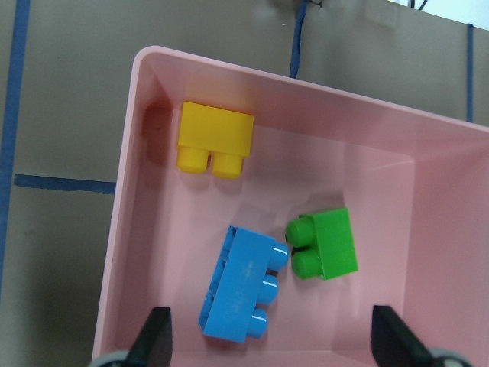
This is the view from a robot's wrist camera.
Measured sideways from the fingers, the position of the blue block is 1.7 cm to the left.
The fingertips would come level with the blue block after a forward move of 14.7 cm.
